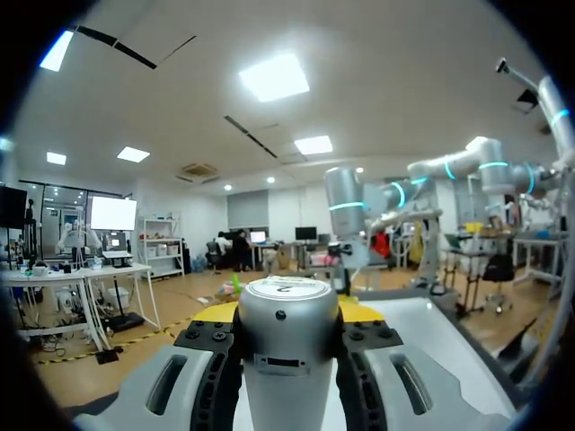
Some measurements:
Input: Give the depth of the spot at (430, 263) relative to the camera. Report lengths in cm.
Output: around 178.5 cm
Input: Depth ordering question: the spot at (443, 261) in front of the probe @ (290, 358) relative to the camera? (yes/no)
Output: no
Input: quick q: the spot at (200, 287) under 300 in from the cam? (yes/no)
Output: yes
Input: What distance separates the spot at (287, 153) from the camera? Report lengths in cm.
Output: around 361.6 cm
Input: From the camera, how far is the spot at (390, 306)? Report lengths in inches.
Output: around 22.3 in
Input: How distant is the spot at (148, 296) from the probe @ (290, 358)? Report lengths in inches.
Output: around 140.0 in
